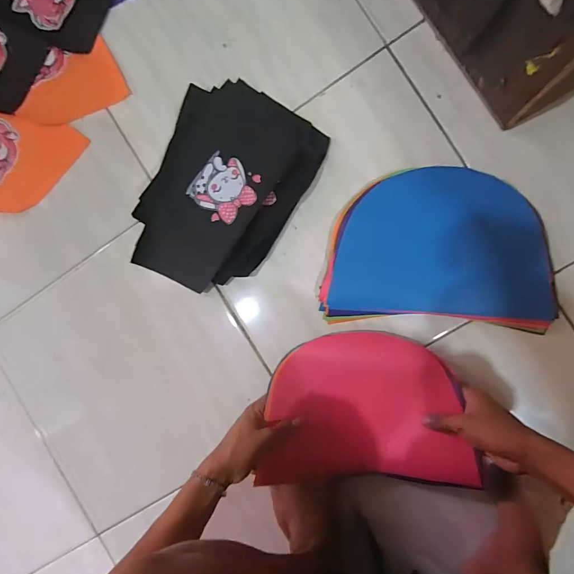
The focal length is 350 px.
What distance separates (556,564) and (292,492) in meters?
0.398

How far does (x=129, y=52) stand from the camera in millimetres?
541

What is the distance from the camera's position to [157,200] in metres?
0.519

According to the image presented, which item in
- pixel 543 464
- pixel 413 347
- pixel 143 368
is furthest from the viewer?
pixel 143 368

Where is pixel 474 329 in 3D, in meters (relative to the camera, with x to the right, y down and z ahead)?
(0.264, 0.061, 0.500)

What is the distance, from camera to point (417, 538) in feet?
1.664

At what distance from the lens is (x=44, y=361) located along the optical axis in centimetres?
56.9

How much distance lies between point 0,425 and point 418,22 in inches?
37.38

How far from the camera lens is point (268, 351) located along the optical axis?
1.724 feet

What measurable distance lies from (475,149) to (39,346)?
0.731 m

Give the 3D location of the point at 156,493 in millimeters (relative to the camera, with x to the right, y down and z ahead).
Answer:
(-204, 323, 533)

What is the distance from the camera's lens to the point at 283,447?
468 millimetres

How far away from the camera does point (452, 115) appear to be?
1.639ft

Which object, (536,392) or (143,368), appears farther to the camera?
(143,368)

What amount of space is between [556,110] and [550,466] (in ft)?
1.466

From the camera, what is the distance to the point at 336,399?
480 mm

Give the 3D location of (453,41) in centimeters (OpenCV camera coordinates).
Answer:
(22.1, -32.4, 48.6)

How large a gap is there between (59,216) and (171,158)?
0.714 feet

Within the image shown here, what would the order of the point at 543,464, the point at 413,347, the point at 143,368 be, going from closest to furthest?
the point at 543,464 < the point at 413,347 < the point at 143,368

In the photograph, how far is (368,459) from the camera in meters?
0.472

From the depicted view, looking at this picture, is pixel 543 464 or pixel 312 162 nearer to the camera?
pixel 543 464

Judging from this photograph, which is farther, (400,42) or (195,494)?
(400,42)

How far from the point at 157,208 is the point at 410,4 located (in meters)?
0.452
